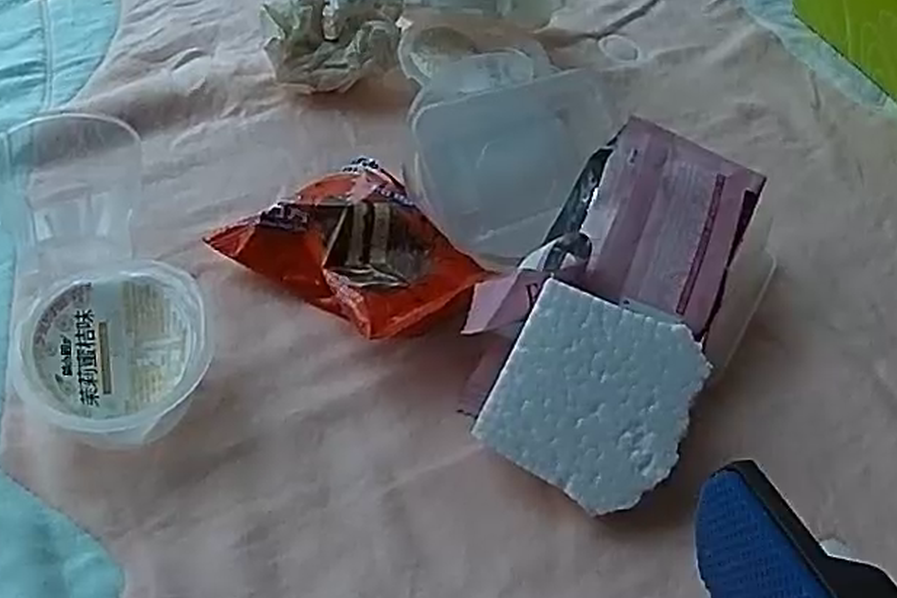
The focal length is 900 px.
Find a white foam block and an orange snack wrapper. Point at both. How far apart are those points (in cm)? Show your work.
White foam block: pixel (589, 402), depth ≈ 26.6 cm
Orange snack wrapper: pixel (346, 245), depth ≈ 32.2 cm
Difference across the image ≈ 8.8 cm
Depth difference = 32.2 − 26.6 = 5.6 cm
Total distance = √(difference across the image² + depth difference²) = √(8.8² + 5.6²) = 10.4 cm
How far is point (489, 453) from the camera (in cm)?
29.0
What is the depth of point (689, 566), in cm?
25.7
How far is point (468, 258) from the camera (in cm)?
32.9
